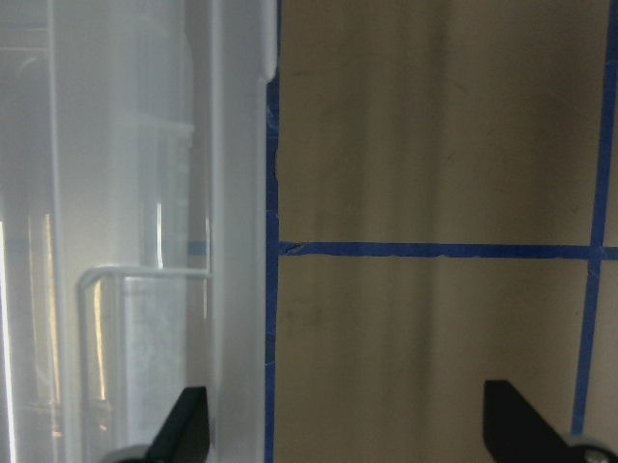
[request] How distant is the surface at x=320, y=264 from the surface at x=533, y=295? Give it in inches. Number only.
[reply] 6.3
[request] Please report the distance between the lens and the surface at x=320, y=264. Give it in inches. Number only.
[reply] 12.6
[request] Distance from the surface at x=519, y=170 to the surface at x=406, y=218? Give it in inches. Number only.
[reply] 3.5
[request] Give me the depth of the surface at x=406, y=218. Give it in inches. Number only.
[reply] 12.6
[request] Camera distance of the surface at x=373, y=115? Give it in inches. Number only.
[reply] 12.2
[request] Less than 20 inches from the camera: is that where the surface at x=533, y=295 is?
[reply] Yep.
